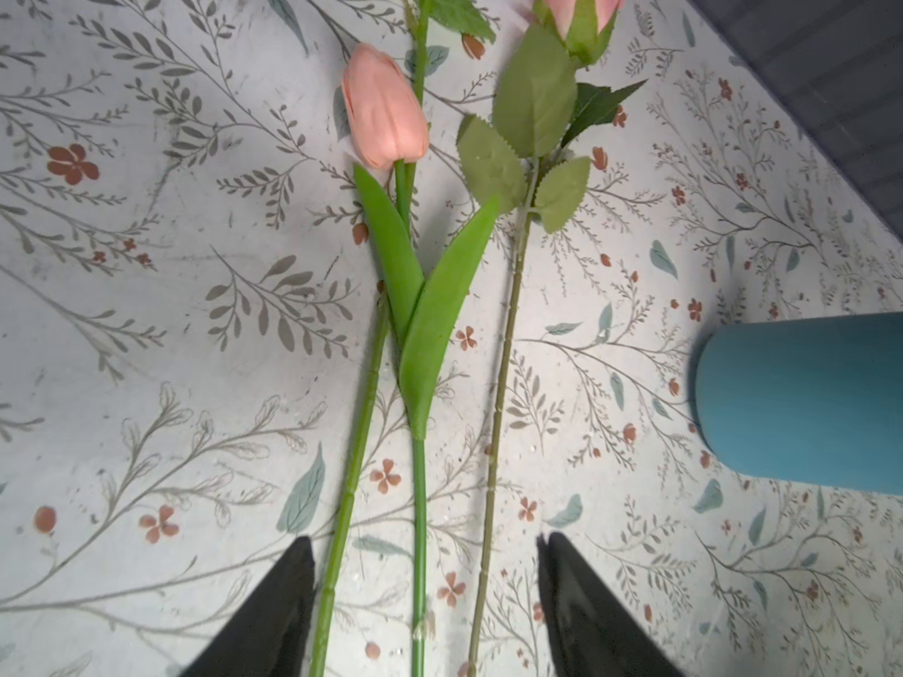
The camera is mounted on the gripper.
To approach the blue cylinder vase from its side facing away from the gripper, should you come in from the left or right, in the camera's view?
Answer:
right
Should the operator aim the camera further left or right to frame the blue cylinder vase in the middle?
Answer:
right
